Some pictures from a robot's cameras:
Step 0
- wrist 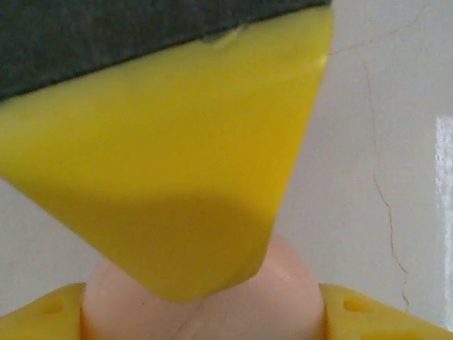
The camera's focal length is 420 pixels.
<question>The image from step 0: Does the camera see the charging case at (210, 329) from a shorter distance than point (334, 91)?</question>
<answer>yes</answer>
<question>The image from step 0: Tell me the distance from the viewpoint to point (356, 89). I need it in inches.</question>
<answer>around 9.2 inches</answer>
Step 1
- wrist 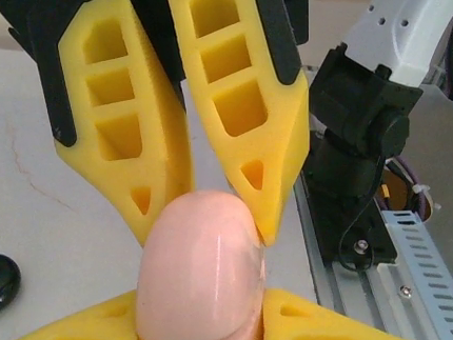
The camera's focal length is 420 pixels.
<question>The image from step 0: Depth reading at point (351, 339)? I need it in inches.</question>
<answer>around 2.7 inches</answer>
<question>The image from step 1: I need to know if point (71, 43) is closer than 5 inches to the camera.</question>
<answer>yes</answer>
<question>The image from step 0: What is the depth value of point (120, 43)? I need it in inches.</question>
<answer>around 1.5 inches</answer>
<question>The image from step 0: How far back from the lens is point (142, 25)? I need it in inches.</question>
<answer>around 1.5 inches</answer>
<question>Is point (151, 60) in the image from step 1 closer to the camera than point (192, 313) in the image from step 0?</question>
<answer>no</answer>
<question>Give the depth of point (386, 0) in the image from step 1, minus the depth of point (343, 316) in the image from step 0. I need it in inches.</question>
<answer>10.2 inches</answer>
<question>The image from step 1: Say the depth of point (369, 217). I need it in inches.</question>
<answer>around 16.6 inches</answer>
